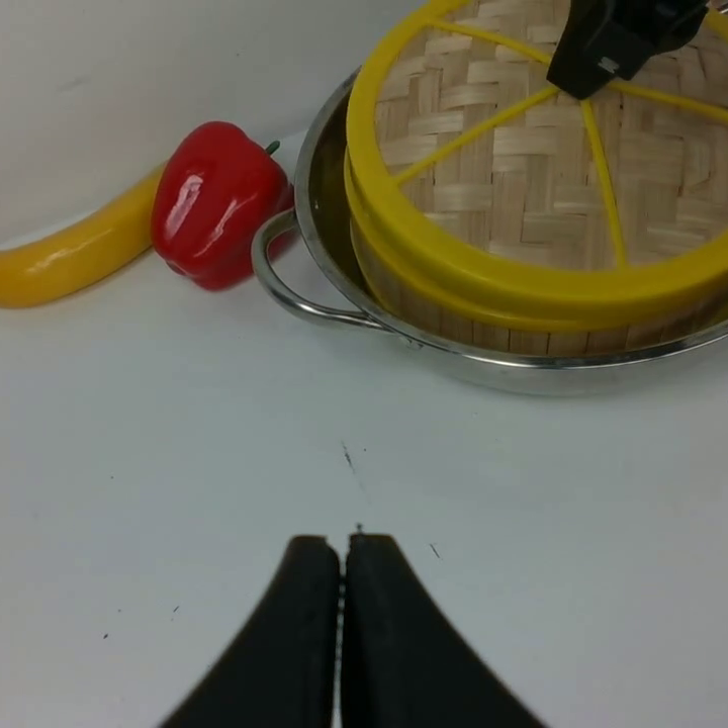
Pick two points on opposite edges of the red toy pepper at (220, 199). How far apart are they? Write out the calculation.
Actual size ≈ 8.5 cm
Edge pixels: (177, 271), (254, 143)
Size in pixels = √((254 − 177)² + (271 − 143)²) = 149 px
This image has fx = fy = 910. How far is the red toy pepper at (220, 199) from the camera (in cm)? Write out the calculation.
Depth = focal length × actual size ÷ size in pixels = 910 × 8.5 ÷ 149 = 51.9 cm
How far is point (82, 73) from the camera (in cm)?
54.0
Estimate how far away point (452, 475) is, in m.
0.454
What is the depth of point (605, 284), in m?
0.397
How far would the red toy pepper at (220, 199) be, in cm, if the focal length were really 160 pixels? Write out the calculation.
Depth = focal length × actual size ÷ size in pixels = 160 × 8.5 ÷ 149 = 9.1 cm
